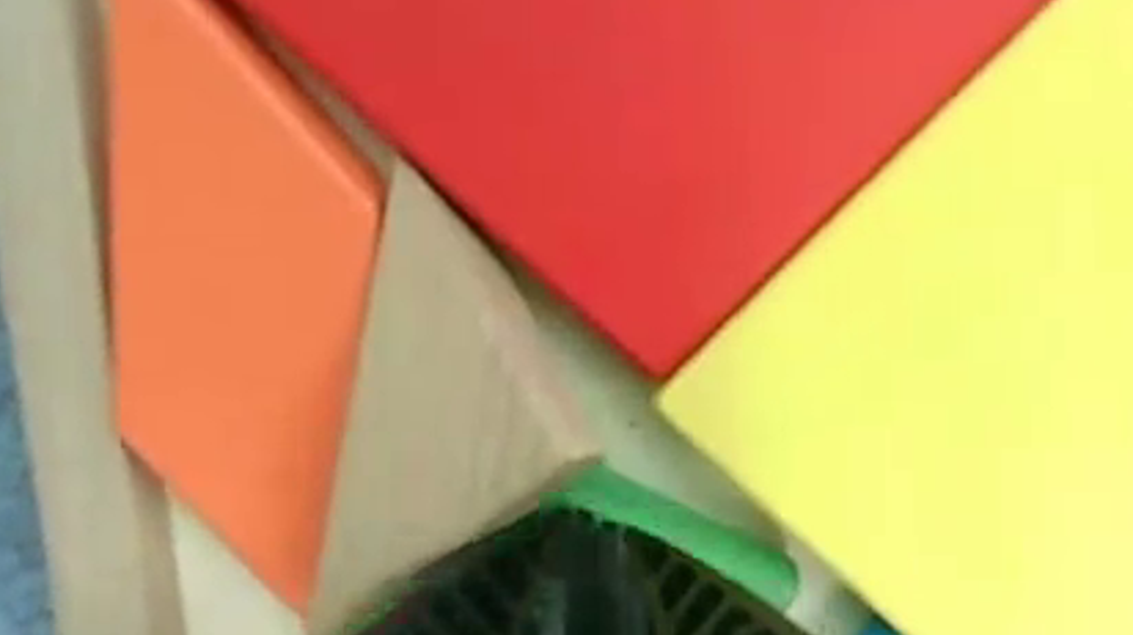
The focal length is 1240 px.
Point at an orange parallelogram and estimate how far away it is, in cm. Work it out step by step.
Location: (237, 292)
Edge pixels: (108, 268), (375, 268)
Size in the image = 375 - 108 = 267 px
Real size ≈ 2.6 cm
Depth = focal length · real size / size in the image = 1240 · 2.6 / 267 = 12.1 cm
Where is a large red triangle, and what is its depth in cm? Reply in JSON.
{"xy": [650, 39], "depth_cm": 11.1}
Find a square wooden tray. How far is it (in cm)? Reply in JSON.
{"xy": [34, 207], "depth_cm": 12.0}
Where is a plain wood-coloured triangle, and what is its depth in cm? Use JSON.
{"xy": [441, 413], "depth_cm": 12.0}
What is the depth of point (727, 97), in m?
0.112
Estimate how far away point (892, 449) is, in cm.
12.0
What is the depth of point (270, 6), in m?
0.113
